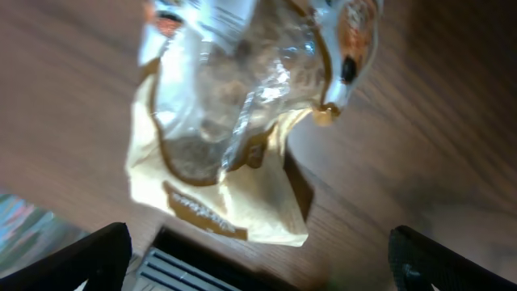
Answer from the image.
Q: how far are the fingertips from the crumpled packet at [234, 145] in mm? A rough figure will do. Leave out the unit. Answer: 60
